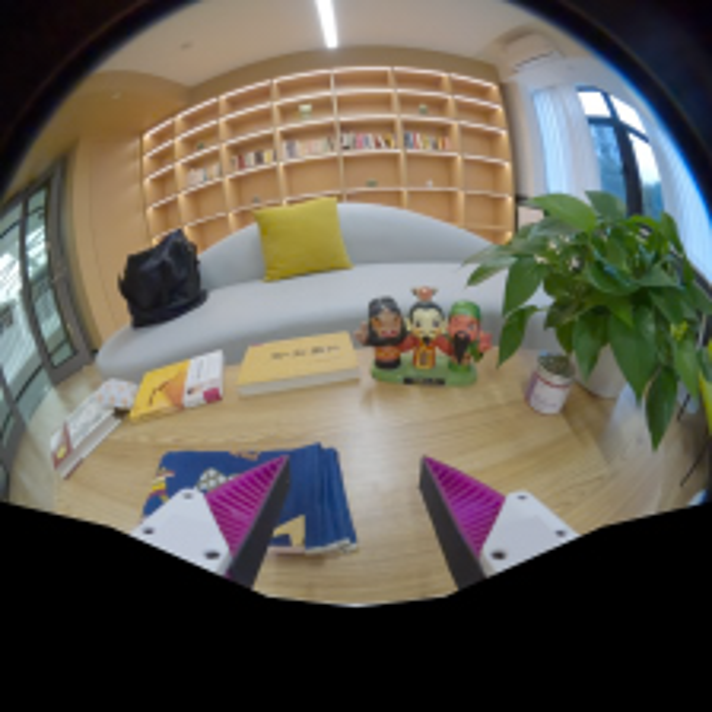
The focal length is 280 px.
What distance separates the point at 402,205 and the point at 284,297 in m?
2.09

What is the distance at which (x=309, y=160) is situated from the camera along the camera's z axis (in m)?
2.14

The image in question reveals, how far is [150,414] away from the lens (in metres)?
0.38

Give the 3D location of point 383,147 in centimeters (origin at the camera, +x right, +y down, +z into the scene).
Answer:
(26.0, -202.9, 215.3)

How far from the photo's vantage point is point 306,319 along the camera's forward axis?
854 mm

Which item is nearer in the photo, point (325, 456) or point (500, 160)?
point (325, 456)

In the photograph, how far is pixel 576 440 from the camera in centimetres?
28.3

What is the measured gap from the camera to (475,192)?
2.31 m

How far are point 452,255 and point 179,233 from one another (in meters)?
1.35

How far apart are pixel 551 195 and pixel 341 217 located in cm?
120.9

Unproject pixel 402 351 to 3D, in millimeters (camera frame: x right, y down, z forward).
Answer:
(73, -6, 444)

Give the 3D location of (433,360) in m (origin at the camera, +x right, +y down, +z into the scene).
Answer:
(0.126, 0.009, 0.442)

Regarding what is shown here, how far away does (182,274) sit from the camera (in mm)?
925

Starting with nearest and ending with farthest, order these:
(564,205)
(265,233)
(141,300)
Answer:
1. (564,205)
2. (141,300)
3. (265,233)

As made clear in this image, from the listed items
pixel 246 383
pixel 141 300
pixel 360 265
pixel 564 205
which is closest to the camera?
pixel 564 205

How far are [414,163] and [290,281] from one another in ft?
6.92

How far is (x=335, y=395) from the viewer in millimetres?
425

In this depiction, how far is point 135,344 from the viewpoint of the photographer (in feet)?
2.60

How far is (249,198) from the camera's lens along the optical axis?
2361 millimetres

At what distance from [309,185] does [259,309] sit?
2.08m

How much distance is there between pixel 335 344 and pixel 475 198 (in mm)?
2888

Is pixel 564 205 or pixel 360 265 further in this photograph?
pixel 360 265

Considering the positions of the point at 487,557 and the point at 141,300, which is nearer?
the point at 487,557
